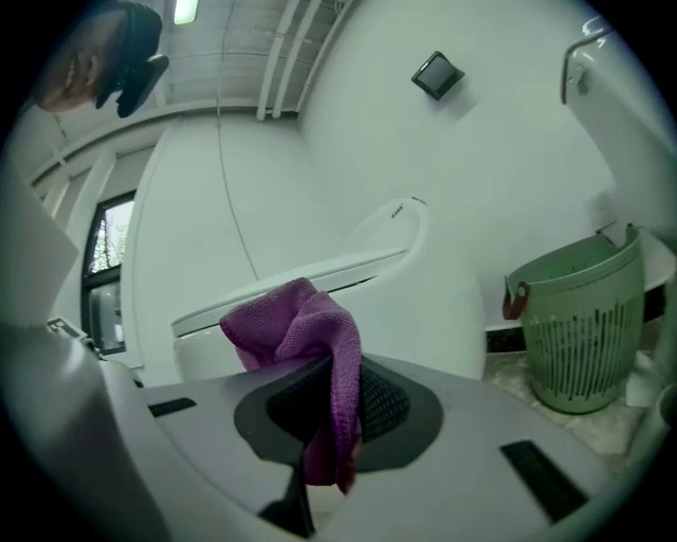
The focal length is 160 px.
The toilet located at x=423, y=286 is how far from the camera?
19.5 centimeters

What's the as-the-crow-flies distance from the surface at x=464, y=194 to the toilet located at x=423, y=286?
55.7 centimeters

How much distance separates the camera from the surface at x=273, y=163?
121.6 centimeters

From the camera, how far is the surface at x=417, y=245?
22.7 centimeters

